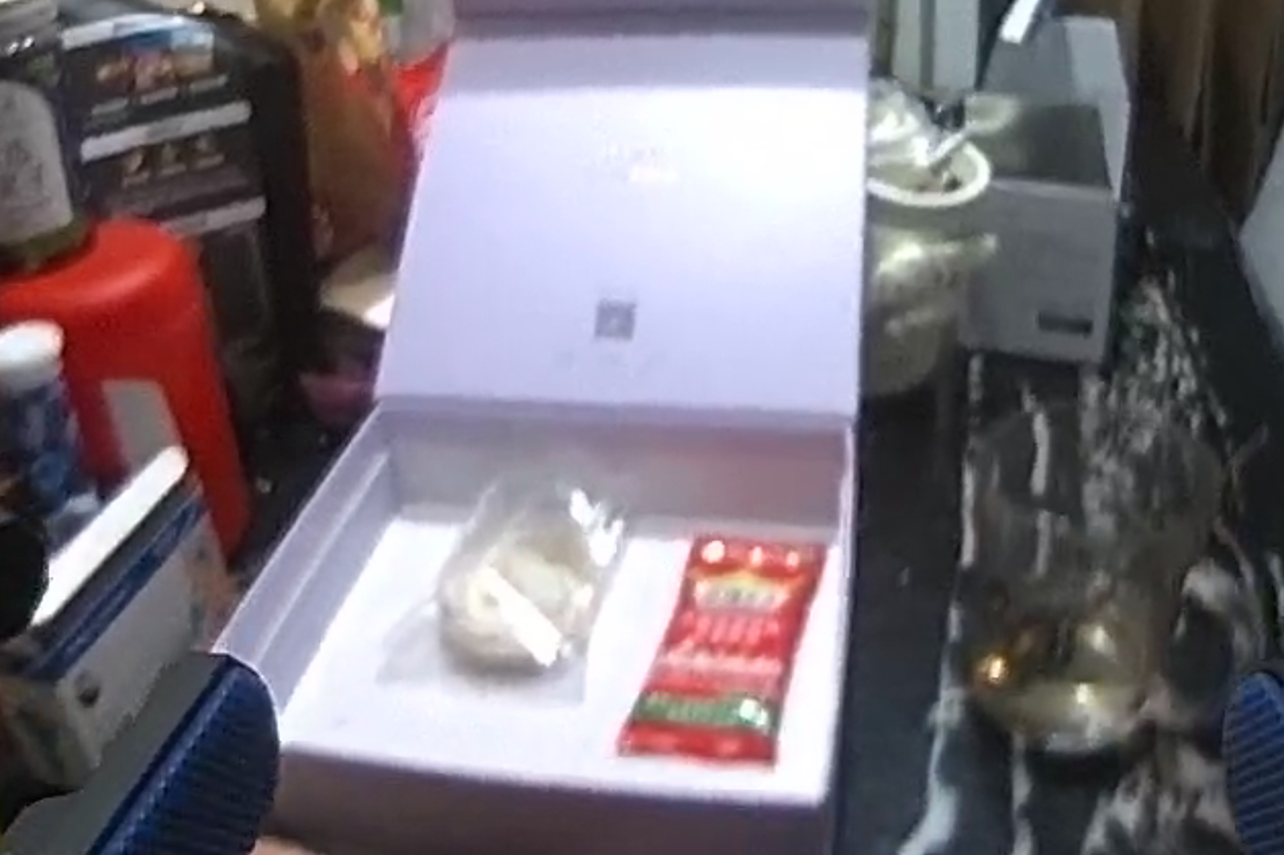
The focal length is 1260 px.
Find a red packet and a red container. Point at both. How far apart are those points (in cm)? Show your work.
Red packet: at (715, 684), depth ≈ 46.3 cm
Red container: at (125, 298), depth ≈ 47.4 cm
Difference in the image plane ≈ 28.5 cm
Depth difference = 47.4 - 46.3 = 1.1 cm
Straight-line distance = √(difference in the image plane² + depth difference²) = √(28.5² + 1.1²) = 28.5 cm
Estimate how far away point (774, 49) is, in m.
0.633
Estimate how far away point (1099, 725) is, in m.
0.434
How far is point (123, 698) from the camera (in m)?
0.422
